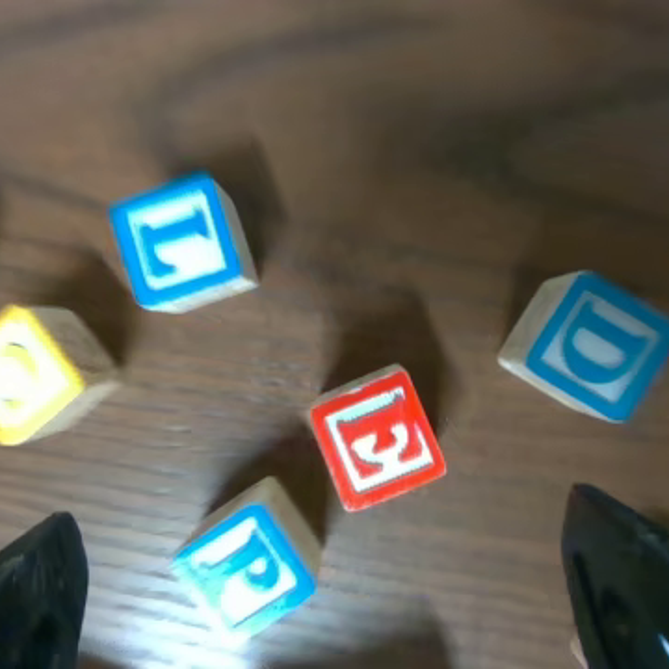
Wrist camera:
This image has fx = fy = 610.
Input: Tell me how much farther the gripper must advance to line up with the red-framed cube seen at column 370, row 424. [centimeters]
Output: 6.4 centimeters
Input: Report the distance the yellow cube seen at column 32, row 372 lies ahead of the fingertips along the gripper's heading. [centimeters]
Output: 7.6 centimeters
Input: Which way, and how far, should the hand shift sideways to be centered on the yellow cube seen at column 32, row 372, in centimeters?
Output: left: 7.7 centimeters
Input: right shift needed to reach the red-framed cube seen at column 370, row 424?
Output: yes
